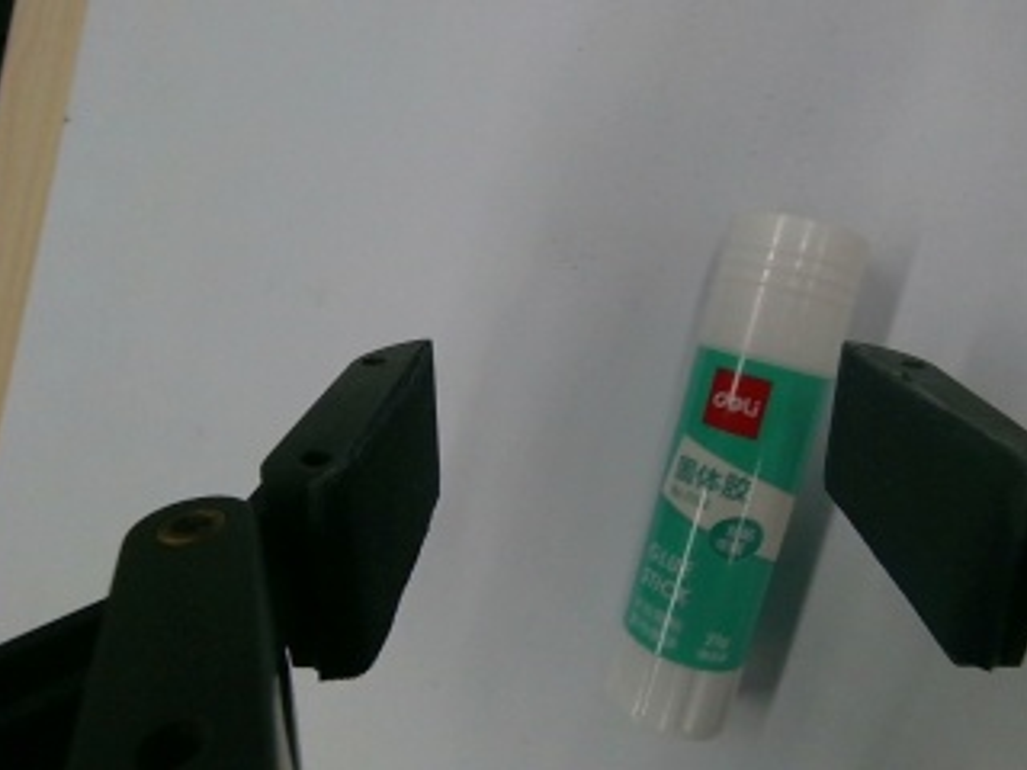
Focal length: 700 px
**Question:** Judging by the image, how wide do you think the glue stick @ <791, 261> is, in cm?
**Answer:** 2.3 cm.

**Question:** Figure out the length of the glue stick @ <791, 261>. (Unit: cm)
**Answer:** 9.5 cm.

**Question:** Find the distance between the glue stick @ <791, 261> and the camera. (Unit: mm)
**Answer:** 119 mm.

